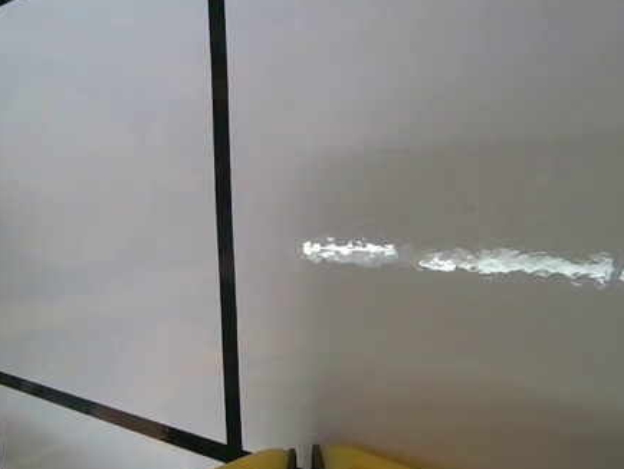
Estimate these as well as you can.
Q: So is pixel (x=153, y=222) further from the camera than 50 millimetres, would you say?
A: Yep.
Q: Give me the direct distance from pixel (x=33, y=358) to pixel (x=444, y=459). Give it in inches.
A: They're about 4.4 inches apart.
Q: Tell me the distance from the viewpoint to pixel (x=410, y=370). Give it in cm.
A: It's 8.3 centimetres away.
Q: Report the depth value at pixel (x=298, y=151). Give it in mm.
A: Roughly 92 millimetres.
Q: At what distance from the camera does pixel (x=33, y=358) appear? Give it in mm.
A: It's 145 millimetres away.
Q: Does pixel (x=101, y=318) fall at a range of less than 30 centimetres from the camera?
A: Yep.
